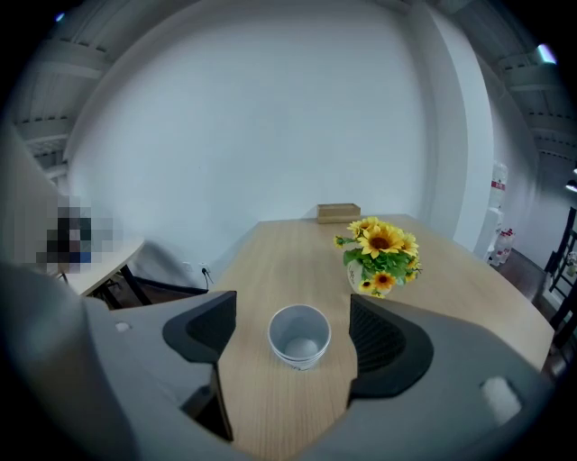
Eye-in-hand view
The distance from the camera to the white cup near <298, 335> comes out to 19.3 cm.
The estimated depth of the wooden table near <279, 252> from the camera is 50.6 cm.
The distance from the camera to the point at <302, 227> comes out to 71.9 cm.
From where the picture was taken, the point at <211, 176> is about 76.4 cm away.
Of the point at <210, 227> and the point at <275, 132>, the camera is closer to the point at <275, 132>.
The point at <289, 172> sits 74.5 cm from the camera.
